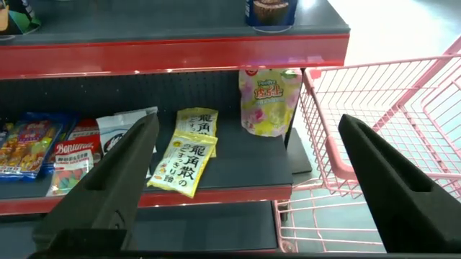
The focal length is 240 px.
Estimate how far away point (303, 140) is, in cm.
142.0
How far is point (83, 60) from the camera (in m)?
0.298
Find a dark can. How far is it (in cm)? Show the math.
Position in the image: (269, 14)
Endpoints: (245, 16), (294, 16)
Span in pixels = 294 - 245 = 49 px
Real span ≈ 5.9 cm
Distance = focal length × real span / span in pixels = 240 × 5.9 / 49 = 28.9 cm
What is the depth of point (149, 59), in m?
0.298
